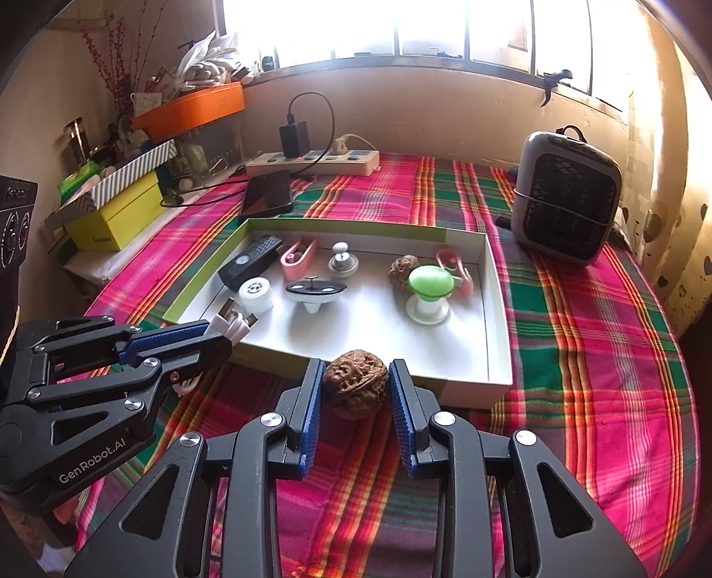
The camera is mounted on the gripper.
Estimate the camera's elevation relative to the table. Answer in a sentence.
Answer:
The lens's height over the table is 16.3 cm.
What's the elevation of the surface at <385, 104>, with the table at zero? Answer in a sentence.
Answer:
Relative to the table, the height of the surface at <385, 104> is 10.6 cm.
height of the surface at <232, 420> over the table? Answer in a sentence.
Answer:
The surface at <232, 420> is 0.0 cm above the table.
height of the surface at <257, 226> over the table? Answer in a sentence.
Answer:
The surface at <257, 226> is 2.7 cm above the table.
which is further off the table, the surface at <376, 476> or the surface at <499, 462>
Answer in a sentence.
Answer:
The one that's higher is the surface at <499, 462>.
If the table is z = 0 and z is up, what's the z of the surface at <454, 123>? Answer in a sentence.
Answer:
The surface at <454, 123> is 7.4 cm above the table.
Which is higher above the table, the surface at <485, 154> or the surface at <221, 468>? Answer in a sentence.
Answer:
Of the surface at <485, 154> and the surface at <221, 468>, the surface at <221, 468> is higher.
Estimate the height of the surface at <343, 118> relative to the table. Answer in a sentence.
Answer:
Measured up from the table, the surface at <343, 118> is at 7.5 cm.
